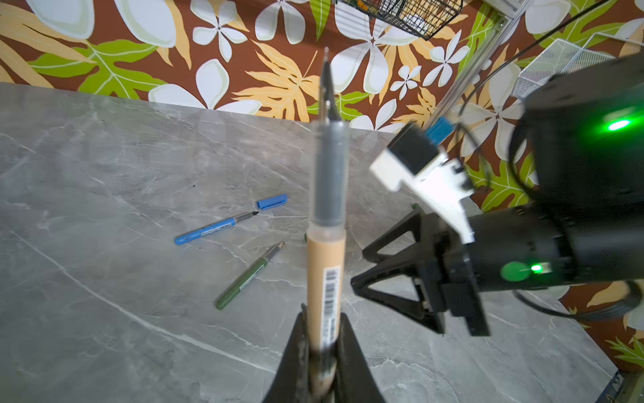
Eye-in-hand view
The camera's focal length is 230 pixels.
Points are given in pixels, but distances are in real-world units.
Query: How far is the spot at pixel (414, 60) from the spot at pixel (425, 175)? Round it. Answer in a sentence.
Result: It's about 59 centimeters.
Query: How much more distant from the viewpoint is the spot at pixel (102, 152) than the spot at pixel (425, 175)? Round it. Answer in a sentence.
Result: My estimate is 18 centimeters.
Query: Relative to the camera, is the spot at pixel (189, 302) farther off than the spot at pixel (312, 368)?
Result: yes
Query: How distant is the spot at pixel (102, 152) from the spot at pixel (485, 37)? Round it. Answer in a sentence.
Result: My estimate is 95 centimeters.
Query: Which has more distance from the camera: the spot at pixel (485, 37) or the spot at pixel (157, 227)? Answer in a sentence.
Result: It would be the spot at pixel (485, 37).
Query: How far from the camera would you say the spot at pixel (414, 60) is? Round it. Answer in a sentence.
Result: That's 62 centimeters.
Query: The spot at pixel (189, 302) is how far from the spot at pixel (312, 368)? Round it. Tell me briefly.
Result: Just about 25 centimeters.
